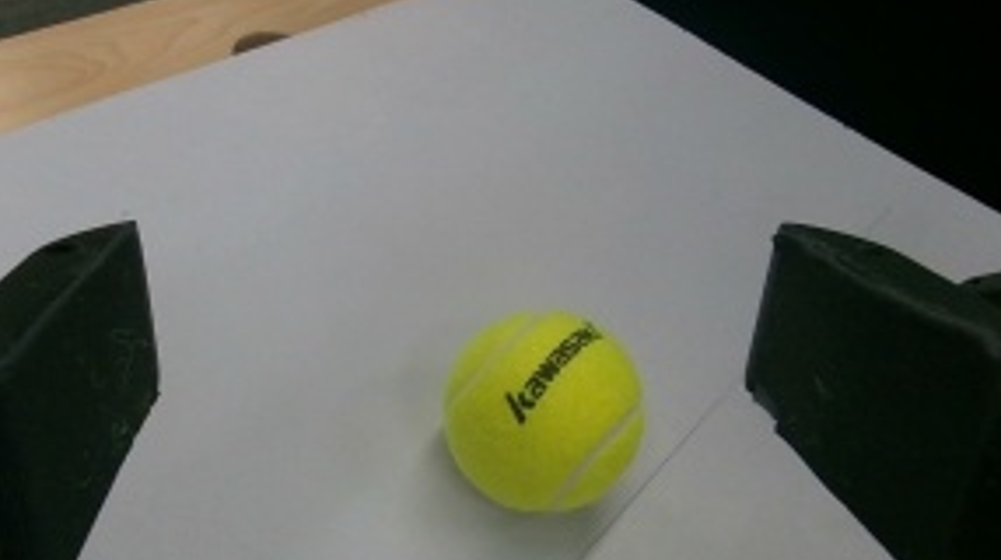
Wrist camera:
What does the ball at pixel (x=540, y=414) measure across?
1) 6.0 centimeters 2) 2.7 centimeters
1) 6.0 centimeters
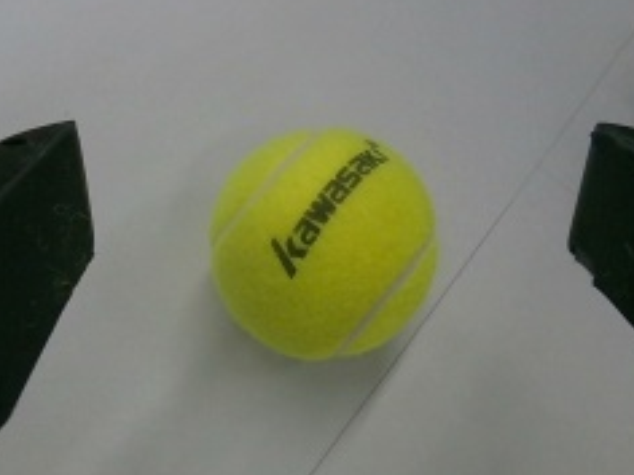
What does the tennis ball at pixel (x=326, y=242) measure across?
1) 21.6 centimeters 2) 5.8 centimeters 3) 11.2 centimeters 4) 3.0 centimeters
2) 5.8 centimeters
